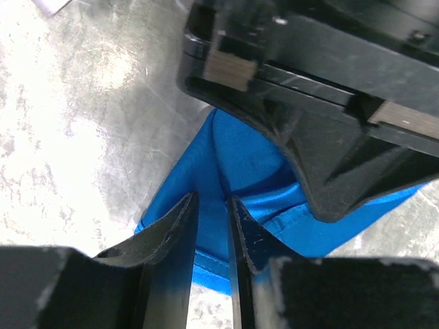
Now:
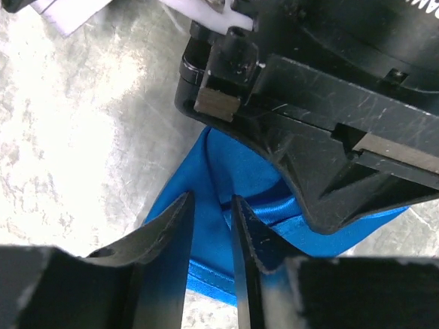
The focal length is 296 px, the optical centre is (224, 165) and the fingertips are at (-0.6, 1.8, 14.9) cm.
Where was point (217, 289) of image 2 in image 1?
[223, 278]
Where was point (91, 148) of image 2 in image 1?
[91, 136]
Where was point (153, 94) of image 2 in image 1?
[155, 77]
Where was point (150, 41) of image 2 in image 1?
[150, 20]
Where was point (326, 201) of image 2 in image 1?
[331, 186]
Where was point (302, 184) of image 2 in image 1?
[307, 169]
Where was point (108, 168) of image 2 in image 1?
[109, 156]
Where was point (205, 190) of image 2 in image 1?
[212, 176]
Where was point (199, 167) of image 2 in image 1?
[205, 153]
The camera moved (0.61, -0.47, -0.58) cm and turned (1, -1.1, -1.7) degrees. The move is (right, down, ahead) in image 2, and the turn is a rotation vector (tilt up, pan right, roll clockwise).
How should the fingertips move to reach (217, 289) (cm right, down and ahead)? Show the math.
Same point in image 1: (223, 278)
Lens distortion: small
Corrected for the turn = (223, 278) rotated by (-1, 1.1, 1.7) degrees = (225, 284)
Disparity in x = 225 − 217 = 8 px, too small to triangulate
Depth ≈ 18.1 cm
Right of the camera = (x − centre x) × depth ÷ focal length = (217 − 224) × 18.1 ÷ 296 = -0.4 cm
Down from the camera = (y − centre y) × depth ÷ focal length = (289 − 165) × 18.1 ÷ 296 = 7.6 cm
From the fingertips = (right, down, depth) − fingertips = (-0.4, 7.6, 18.1) − (-0.6, 1.8, 14.9) = (0.2, 5.8, 3.2) cm
Is that point where the fingertips would close? no
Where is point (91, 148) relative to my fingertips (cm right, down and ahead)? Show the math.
Same point in image 1: (91, 136)
Lens distortion: small
Corrected for the turn = (91, 136) rotated by (-1, 1.1, 1.7) degrees = (99, 138)
Disparity in y = 138 − 148 = -10 px
Pixels from centre = 138 − 165 = -27 px
Depth = (focal length × move down − pixels from centre × move ahead) ÷ disparity = (296 × (-0.47) − (-27) × (-0.58)) ÷ (-10) = (-139.12 − 15.66) ÷ (-10) = -154.78 ÷ (-10) = 15.5 cm
Right of the camera = (x − centre x) × depth ÷ focal length = (91 − 224) × 15.5 ÷ 296 = -7.0 cm
Down from the camera = (y − centre y) × depth ÷ focal length = (148 − 165) × 15.5 ÷ 296 = -0.9 cm
From the fingertips = (right, down, depth) − fingertips = (-7.0, -0.9, 15.5) − (-0.6, 1.8, 14.9) = (-6.4, -2.7, 0.6) cm
Is that point where the fingertips would close? no
